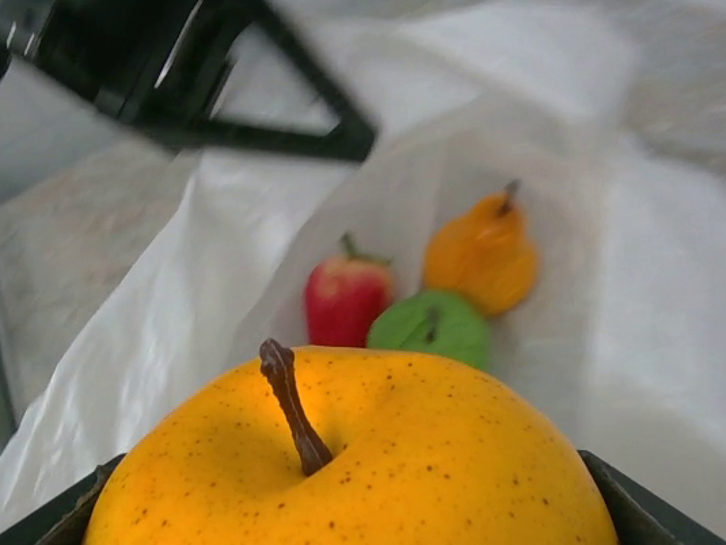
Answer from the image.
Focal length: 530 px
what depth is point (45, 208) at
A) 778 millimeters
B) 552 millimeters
B
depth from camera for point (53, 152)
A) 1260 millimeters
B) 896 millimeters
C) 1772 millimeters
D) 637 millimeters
D
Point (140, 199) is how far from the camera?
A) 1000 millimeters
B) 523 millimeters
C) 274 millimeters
B
